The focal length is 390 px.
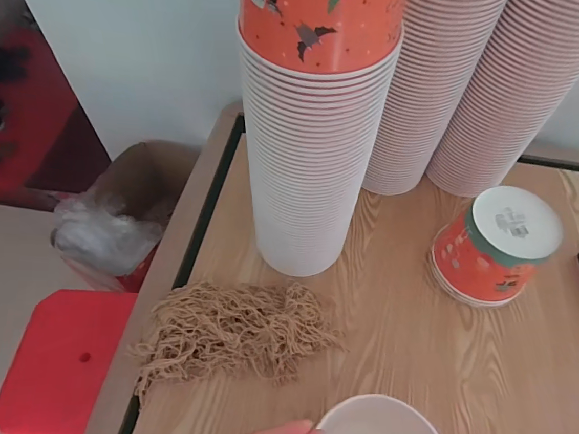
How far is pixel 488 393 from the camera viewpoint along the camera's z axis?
60.3 centimetres

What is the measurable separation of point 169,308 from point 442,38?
1.816 ft

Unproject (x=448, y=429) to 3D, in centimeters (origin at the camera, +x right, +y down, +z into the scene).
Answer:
(23.2, 31.2, 57.2)

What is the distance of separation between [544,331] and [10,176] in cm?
210.5

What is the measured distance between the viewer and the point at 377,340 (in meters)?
0.642

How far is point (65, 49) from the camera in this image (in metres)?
0.957

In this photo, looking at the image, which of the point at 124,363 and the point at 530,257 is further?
the point at 124,363

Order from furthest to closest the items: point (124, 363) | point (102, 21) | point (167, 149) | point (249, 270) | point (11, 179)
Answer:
point (11, 179)
point (167, 149)
point (102, 21)
point (249, 270)
point (124, 363)

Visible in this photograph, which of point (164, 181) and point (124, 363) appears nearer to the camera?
point (124, 363)

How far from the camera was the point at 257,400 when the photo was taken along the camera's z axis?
584 millimetres

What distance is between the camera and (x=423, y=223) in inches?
30.08

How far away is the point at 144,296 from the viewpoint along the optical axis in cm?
68.2

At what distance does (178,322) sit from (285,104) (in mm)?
368

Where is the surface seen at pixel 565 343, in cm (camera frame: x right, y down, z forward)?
(45.9, 21.0, 64.8)

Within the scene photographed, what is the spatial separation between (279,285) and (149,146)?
68.7 centimetres

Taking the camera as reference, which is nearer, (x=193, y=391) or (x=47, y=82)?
(x=193, y=391)

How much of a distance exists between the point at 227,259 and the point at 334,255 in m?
0.194

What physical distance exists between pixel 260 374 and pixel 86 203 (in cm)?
69.3

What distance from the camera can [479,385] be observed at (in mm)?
610

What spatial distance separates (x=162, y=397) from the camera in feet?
1.909

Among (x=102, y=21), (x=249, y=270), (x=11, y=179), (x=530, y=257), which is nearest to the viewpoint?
(x=530, y=257)

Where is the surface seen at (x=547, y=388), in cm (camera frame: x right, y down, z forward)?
(40.4, 26.8, 61.1)

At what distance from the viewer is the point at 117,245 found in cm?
97.7
